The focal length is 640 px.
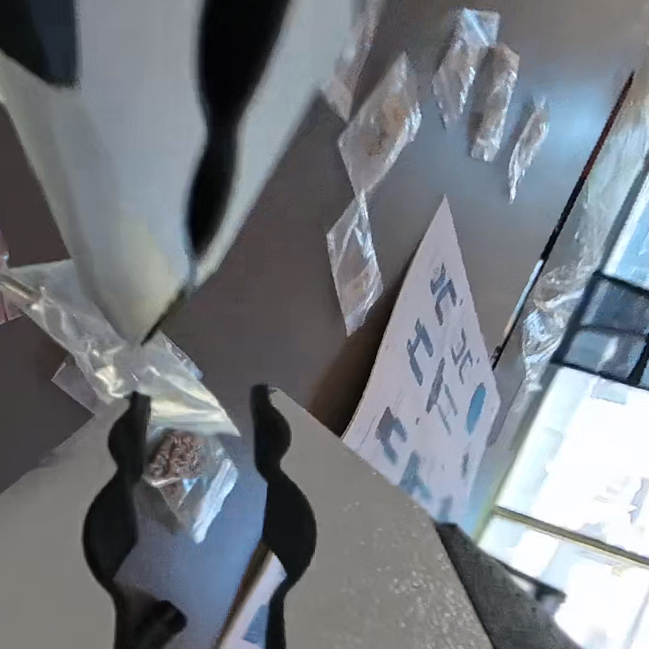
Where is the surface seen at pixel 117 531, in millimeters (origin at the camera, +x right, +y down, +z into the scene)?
(-34, 34, 95)

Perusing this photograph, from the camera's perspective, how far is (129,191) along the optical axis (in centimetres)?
9.2

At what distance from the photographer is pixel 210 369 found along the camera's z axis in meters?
0.266

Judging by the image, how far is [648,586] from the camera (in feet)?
10.623

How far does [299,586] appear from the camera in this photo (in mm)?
79

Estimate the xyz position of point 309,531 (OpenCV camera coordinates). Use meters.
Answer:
(-0.003, 0.032, 0.092)

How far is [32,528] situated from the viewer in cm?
8.4

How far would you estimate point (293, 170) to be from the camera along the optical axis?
292 mm

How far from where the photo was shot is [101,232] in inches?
3.82

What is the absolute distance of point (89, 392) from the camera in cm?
20.9

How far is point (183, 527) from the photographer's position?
0.873ft
